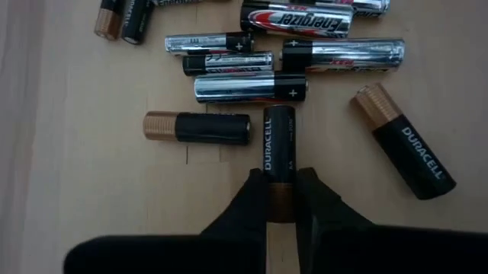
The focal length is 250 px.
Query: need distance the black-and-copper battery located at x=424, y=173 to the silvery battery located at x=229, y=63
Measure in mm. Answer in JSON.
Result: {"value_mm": 80}
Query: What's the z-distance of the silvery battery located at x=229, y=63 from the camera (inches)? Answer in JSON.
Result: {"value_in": 3.9}
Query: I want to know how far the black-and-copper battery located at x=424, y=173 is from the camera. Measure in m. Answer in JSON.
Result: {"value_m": 0.082}
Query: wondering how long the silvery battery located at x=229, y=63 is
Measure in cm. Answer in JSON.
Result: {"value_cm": 3.8}
